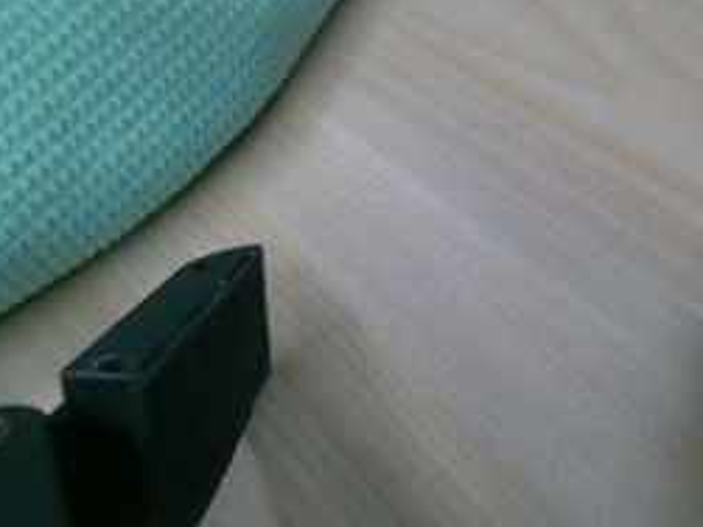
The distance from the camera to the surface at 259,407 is 106 millimetres.
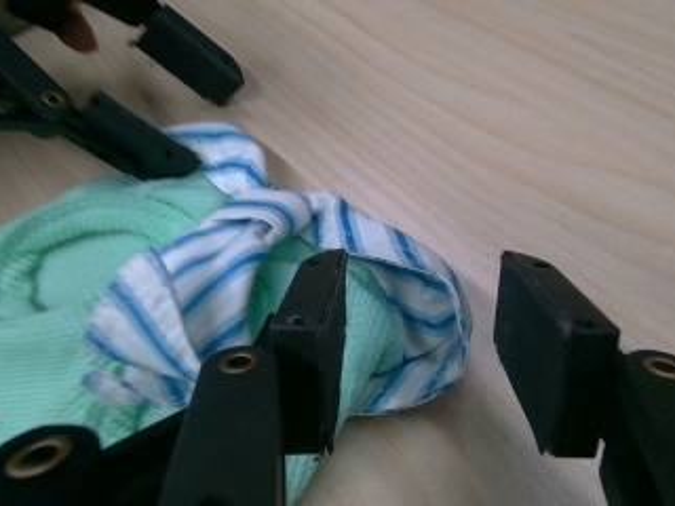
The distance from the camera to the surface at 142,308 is 108 millimetres.
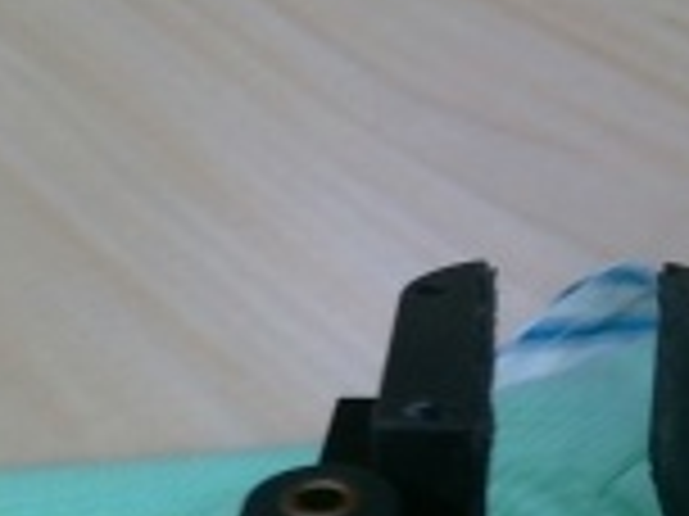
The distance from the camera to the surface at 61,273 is 228 millimetres.
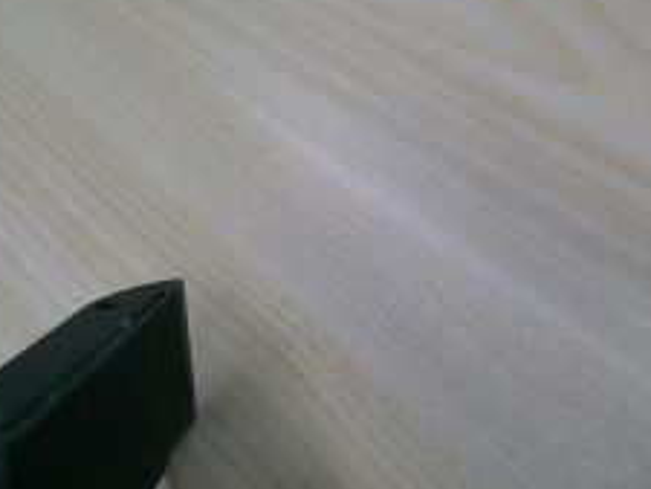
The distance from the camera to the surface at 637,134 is 114 millimetres.
